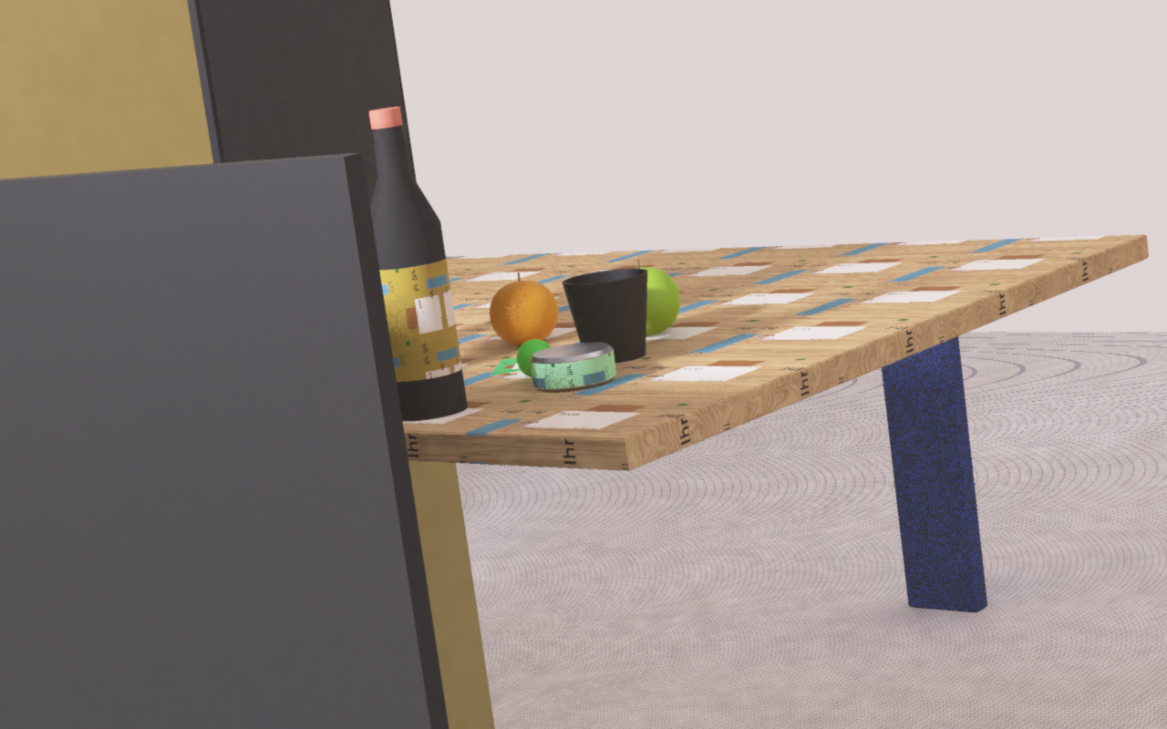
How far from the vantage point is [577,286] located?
240.5cm

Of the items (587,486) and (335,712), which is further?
(587,486)

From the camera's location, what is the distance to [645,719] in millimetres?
4053

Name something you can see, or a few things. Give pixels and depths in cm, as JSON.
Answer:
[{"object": "cup", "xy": [611, 310], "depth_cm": 240.3}, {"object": "can", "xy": [573, 367], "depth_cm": 228.9}]

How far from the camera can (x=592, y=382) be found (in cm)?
229.5

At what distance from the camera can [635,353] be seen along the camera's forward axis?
2426mm

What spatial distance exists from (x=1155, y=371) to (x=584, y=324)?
166.91 inches

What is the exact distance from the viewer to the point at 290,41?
2.50 m

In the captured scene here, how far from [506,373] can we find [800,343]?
1.027ft

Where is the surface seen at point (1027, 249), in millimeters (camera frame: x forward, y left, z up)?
(2822, -541, 140)

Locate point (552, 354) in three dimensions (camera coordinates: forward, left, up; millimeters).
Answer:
(2315, 31, 10)

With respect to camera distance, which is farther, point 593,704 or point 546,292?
point 593,704

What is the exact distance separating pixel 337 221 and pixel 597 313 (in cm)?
66.1

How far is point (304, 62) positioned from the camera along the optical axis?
2534 millimetres

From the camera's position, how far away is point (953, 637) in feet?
14.03

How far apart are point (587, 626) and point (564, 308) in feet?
6.25

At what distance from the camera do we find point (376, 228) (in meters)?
2.23
